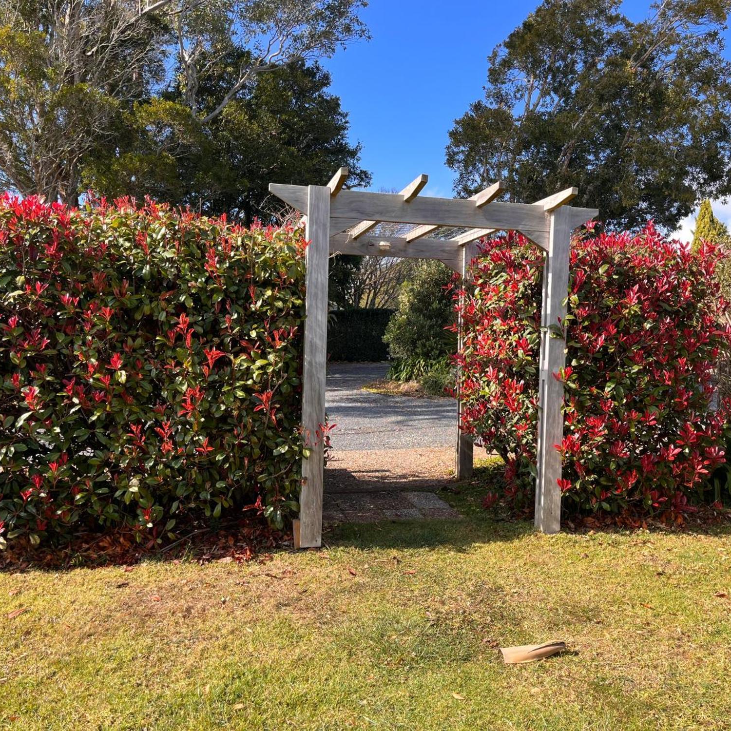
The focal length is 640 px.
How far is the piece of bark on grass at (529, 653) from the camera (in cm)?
283.6
